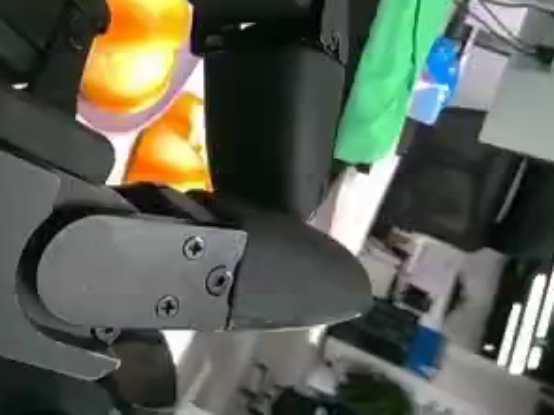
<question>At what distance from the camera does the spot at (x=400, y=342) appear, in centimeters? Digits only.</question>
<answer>462.8</answer>
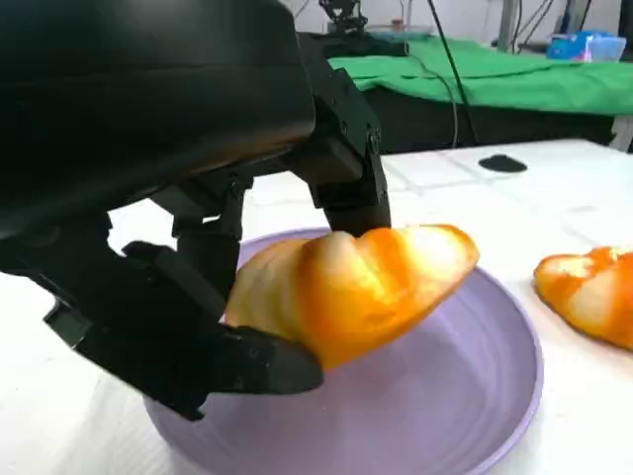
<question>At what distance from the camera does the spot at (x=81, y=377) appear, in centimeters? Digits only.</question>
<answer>20.6</answer>
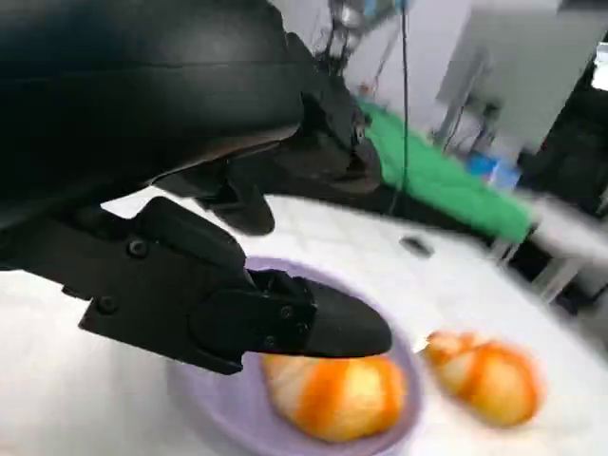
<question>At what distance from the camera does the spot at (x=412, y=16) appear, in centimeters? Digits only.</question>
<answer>148.5</answer>
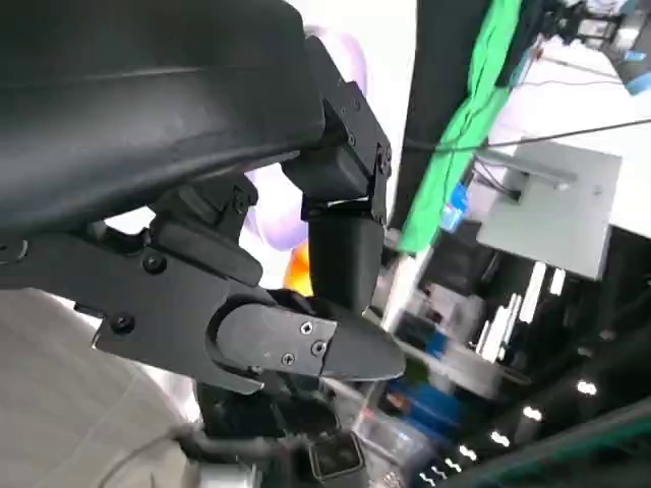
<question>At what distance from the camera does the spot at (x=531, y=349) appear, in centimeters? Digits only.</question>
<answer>420.7</answer>
